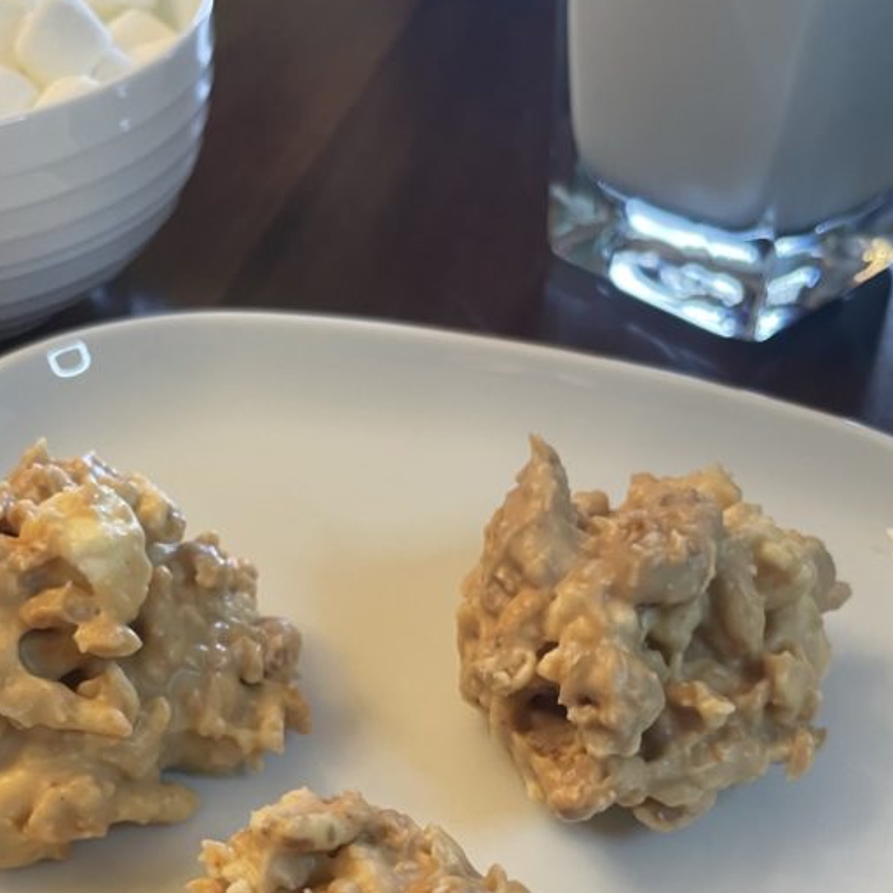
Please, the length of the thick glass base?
around 0.065m
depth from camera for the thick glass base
around 0.414m
